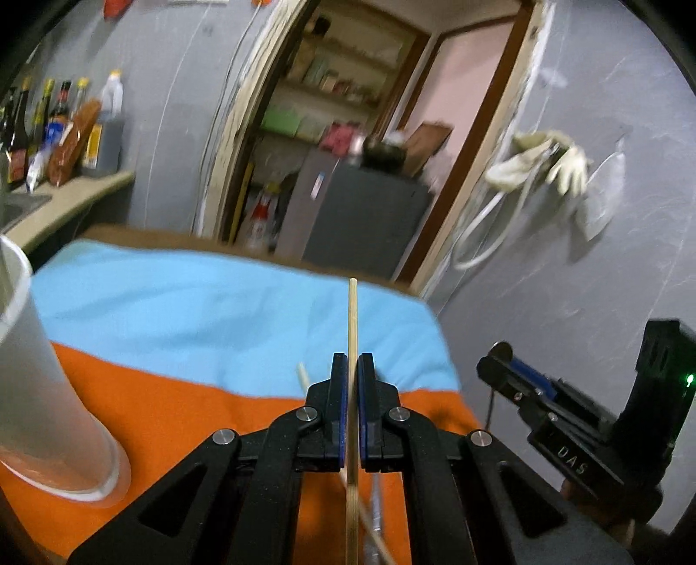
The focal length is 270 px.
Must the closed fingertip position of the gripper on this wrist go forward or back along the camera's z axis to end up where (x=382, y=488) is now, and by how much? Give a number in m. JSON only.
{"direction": "forward", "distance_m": 0.019}

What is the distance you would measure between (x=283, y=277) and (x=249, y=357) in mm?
103

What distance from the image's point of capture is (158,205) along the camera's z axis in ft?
1.684

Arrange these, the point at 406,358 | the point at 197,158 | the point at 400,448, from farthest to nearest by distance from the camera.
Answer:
the point at 197,158, the point at 406,358, the point at 400,448

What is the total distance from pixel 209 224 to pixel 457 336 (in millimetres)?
855

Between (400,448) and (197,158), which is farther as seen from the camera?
(197,158)

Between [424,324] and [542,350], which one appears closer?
[424,324]

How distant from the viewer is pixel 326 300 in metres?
0.286

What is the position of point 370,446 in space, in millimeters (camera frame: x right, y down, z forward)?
(6, 44, 68)

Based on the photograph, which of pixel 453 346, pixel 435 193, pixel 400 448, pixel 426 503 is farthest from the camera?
pixel 435 193

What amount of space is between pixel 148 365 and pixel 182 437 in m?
0.059

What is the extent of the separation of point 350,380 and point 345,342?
151mm

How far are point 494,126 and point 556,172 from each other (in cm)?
30.3

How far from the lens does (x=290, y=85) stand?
1.381 metres

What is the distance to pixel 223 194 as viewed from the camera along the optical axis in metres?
0.590

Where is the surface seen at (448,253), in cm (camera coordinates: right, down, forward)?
(33.1, -13.3, 84.4)

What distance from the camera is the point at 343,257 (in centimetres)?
118.3

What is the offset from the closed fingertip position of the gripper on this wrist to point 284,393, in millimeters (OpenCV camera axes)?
(-50, 42, 59)

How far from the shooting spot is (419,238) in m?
0.945

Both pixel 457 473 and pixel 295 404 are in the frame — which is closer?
pixel 457 473

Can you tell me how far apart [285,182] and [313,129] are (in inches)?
19.35

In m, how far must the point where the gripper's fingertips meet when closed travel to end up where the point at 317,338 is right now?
0.119

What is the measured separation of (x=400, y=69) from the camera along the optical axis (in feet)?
4.537

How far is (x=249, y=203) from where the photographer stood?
1550 millimetres

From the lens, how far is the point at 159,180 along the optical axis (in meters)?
0.481

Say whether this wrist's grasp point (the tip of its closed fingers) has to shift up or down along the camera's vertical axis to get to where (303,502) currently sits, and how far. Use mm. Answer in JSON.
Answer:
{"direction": "down", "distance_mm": 91}

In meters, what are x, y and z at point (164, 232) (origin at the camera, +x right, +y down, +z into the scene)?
(-0.226, -0.075, 0.263)
